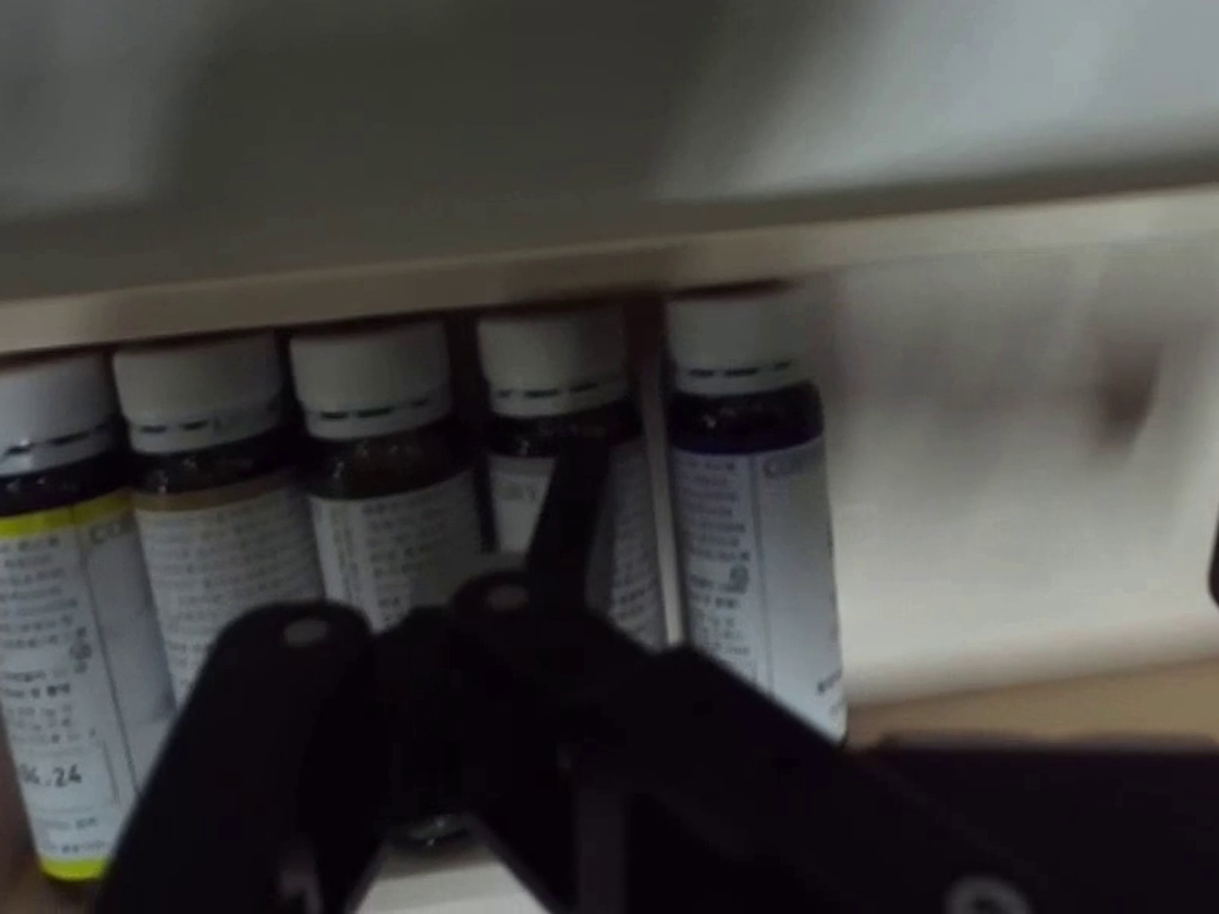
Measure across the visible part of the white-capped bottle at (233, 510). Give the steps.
True size ≈ 2.2 cm
Edge pixels: (139, 527), (303, 498)
Apparent size = √((303 - 139)² + (527 - 498)²) = 167 px
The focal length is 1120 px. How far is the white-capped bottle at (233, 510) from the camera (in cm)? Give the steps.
Depth = focal length · true size / apparent size = 1120 · 2.2 / 167 = 14.8 cm
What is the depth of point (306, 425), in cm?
16.1
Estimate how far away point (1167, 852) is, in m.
0.085
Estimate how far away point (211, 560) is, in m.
0.157
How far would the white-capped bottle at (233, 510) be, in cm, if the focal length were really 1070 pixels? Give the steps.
Depth = focal length · true size / apparent size = 1070 · 2.2 / 167 = 14.1 cm
